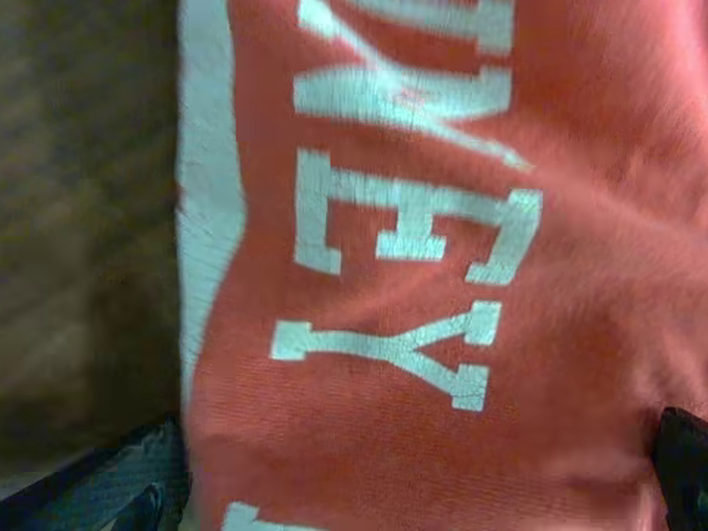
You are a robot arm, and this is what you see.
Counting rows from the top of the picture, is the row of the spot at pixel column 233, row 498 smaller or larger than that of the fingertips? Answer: larger
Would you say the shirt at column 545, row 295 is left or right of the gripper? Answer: right
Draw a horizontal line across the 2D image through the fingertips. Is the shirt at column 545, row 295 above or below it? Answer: above
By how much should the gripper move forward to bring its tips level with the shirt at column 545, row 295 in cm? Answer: 0.9
